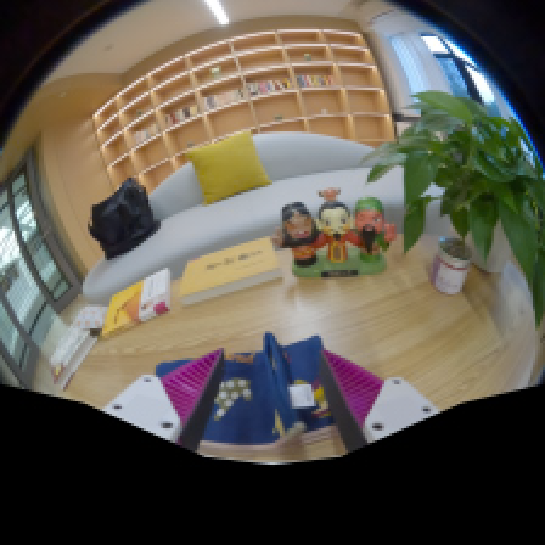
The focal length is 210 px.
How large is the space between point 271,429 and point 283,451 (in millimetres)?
31

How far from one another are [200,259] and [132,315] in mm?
207

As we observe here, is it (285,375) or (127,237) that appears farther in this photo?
(127,237)

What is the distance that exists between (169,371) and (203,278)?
0.202 metres

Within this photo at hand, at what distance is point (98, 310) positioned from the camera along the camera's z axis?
1.321 ft

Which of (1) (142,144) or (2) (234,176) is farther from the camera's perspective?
(1) (142,144)

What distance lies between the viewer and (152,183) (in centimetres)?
239.7

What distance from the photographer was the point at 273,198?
0.941m

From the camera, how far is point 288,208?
35.6 centimetres

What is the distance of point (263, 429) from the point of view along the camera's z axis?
183 mm

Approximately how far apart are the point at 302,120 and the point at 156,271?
2451mm

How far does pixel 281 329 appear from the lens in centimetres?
30.3

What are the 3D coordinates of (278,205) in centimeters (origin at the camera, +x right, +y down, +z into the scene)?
(2.4, -27.2, 85.0)

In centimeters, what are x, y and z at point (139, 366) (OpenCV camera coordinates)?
(-23.3, 16.6, 29.1)

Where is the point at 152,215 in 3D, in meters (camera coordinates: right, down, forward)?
(-0.651, -0.304, 0.987)

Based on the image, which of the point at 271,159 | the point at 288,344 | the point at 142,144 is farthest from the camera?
the point at 142,144

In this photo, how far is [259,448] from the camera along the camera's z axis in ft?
0.555

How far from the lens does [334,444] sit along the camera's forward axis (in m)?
0.157

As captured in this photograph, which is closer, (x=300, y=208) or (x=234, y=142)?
(x=300, y=208)

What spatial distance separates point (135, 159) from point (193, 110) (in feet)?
3.240

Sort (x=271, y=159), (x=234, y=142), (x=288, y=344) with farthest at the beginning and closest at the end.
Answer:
(x=271, y=159), (x=234, y=142), (x=288, y=344)

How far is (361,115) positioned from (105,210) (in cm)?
292.9

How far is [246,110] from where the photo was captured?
2.041 meters
